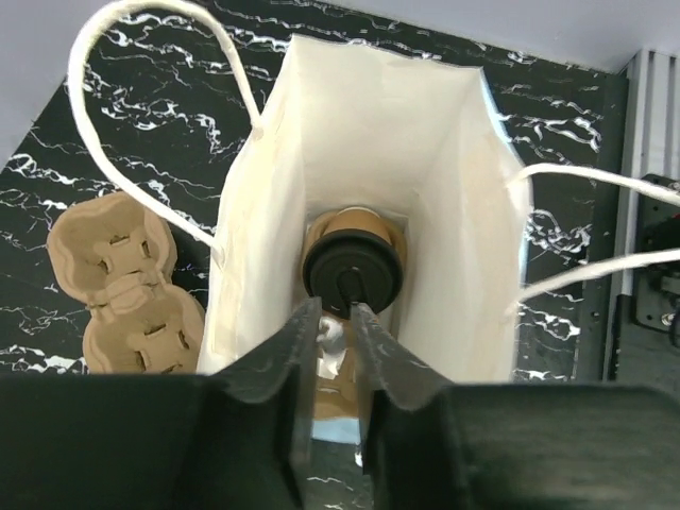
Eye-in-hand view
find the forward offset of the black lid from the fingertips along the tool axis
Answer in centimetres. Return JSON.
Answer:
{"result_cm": 14.2}
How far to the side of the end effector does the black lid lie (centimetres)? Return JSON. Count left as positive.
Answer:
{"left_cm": -0.9}
